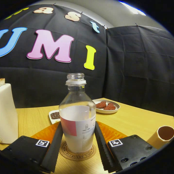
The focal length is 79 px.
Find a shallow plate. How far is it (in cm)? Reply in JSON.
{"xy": [107, 111], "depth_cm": 38.4}
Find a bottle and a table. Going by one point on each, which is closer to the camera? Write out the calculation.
Bottle: at (77, 116), depth ≈ 10.2 cm
Table: at (136, 118), depth ≈ 32.9 cm
Compare the depths: 10.2 < 32.9
Closer to the camera: bottle
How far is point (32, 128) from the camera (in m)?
0.198
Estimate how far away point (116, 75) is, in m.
1.039
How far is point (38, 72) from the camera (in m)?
0.460
